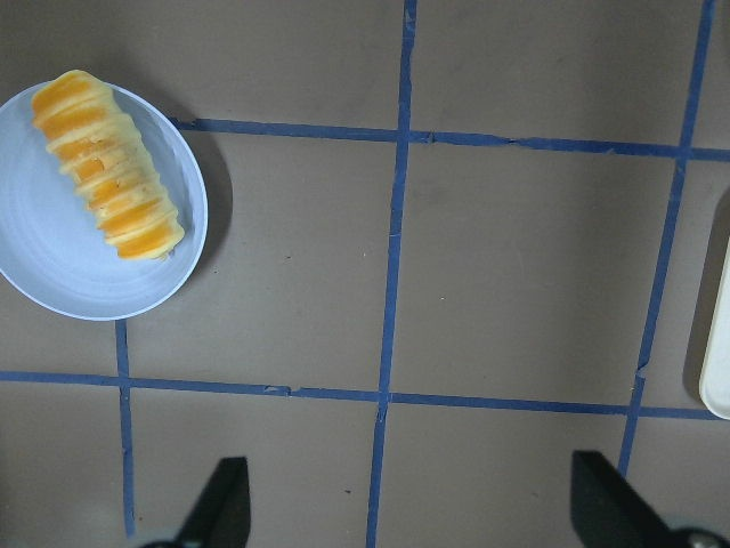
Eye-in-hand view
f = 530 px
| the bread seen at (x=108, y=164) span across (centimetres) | 6 |
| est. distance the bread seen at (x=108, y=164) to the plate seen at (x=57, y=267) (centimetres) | 13 |
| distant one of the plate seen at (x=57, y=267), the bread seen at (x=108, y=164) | plate |
